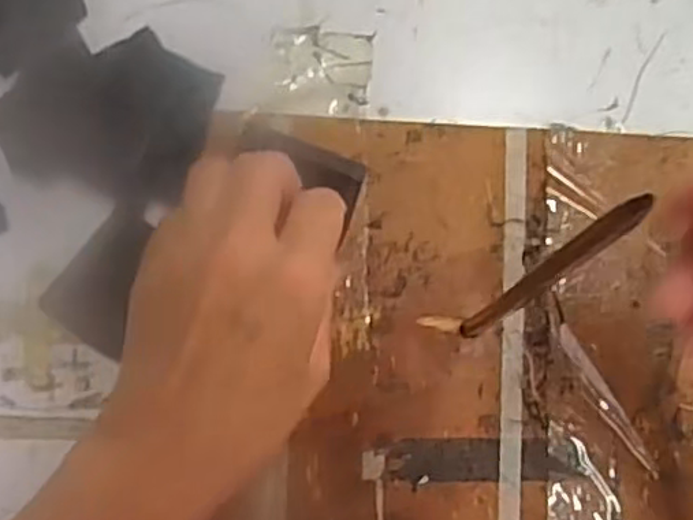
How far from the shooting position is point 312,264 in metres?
0.29

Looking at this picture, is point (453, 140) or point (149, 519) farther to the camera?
point (453, 140)

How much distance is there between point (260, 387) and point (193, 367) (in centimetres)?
2.2

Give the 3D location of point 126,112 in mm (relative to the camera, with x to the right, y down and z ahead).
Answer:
(-90, -60, 363)

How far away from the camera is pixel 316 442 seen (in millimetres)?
343

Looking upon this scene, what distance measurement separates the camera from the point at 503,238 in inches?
13.89

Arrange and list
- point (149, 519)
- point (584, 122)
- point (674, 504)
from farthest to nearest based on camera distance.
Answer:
point (584, 122) → point (674, 504) → point (149, 519)

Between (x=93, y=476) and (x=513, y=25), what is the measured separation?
0.26 metres

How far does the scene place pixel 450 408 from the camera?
1.128ft

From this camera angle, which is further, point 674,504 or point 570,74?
point 570,74

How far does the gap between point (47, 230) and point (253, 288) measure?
0.13 metres

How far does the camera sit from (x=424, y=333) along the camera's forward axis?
13.66 inches

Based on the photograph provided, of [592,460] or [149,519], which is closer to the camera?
[149,519]

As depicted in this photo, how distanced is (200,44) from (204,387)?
170mm

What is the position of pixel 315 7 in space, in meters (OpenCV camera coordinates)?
(-0.013, -0.111, 0.379)

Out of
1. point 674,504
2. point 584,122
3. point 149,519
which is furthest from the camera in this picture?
point 584,122

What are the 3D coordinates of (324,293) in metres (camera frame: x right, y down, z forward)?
(-0.007, 0.012, 0.286)

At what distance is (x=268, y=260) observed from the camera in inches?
11.10

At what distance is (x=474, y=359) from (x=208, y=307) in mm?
123

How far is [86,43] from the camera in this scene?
0.36 meters

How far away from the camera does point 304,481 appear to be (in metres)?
0.34

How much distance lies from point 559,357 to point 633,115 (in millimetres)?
119

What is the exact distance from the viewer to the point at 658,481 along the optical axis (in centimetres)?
33.9
